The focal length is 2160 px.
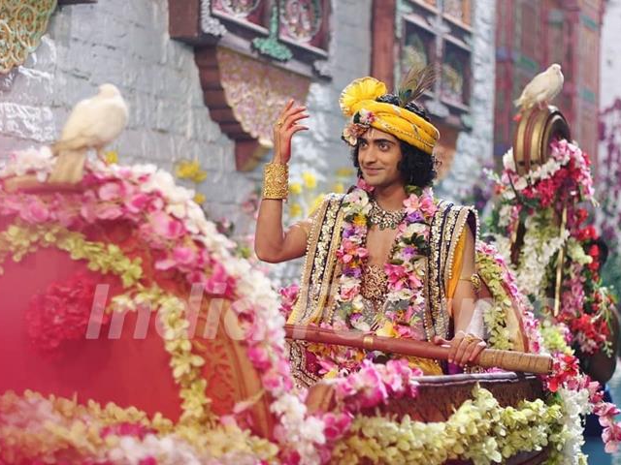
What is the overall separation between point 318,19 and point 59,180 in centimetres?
767

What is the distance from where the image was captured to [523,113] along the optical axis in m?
9.99

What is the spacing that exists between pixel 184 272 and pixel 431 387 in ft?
4.50

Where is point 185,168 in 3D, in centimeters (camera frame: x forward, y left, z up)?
(1043, 60, 31)

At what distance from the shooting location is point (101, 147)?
15.1 ft

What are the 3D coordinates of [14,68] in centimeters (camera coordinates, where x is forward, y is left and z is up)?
(827, 114, 63)

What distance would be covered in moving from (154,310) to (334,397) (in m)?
0.61

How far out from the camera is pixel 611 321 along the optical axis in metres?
10.6

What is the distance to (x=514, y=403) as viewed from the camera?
6.85 m

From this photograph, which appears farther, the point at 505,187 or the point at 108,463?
the point at 505,187

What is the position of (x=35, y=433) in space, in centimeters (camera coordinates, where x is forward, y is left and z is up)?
(472, 60, -44)

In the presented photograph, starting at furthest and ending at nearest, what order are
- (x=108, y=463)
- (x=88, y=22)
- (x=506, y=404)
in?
(x=88, y=22) → (x=506, y=404) → (x=108, y=463)

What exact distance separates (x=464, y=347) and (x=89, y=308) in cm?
206

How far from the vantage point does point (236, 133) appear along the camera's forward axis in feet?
36.2

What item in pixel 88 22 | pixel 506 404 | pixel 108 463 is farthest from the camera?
pixel 88 22

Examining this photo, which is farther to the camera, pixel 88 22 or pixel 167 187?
pixel 88 22

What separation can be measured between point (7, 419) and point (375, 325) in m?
2.63

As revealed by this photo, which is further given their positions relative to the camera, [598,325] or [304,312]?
[598,325]

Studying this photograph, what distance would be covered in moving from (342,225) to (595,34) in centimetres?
1800

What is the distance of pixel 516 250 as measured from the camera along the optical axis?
10.3m

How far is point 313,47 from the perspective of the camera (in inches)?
470

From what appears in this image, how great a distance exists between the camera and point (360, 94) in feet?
24.6

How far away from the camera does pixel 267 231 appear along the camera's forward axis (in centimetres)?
716
